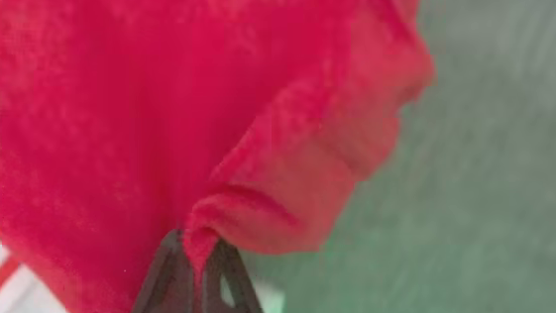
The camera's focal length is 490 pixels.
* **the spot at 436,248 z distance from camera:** 104 mm
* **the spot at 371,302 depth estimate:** 105 mm
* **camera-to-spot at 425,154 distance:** 102 mm
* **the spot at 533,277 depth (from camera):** 104 mm
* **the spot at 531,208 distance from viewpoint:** 103 mm
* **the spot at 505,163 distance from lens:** 102 mm
